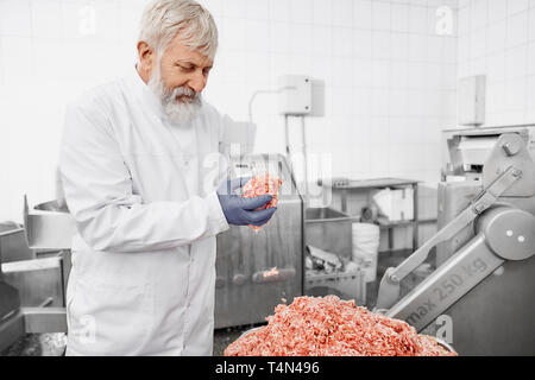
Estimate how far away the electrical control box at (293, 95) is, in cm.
323.0
